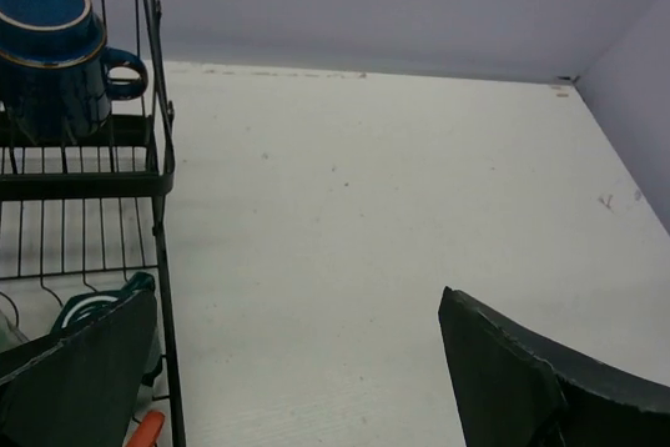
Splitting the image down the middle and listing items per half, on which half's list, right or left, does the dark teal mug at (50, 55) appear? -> Left
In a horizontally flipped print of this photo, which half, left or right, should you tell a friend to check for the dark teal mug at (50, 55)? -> Right
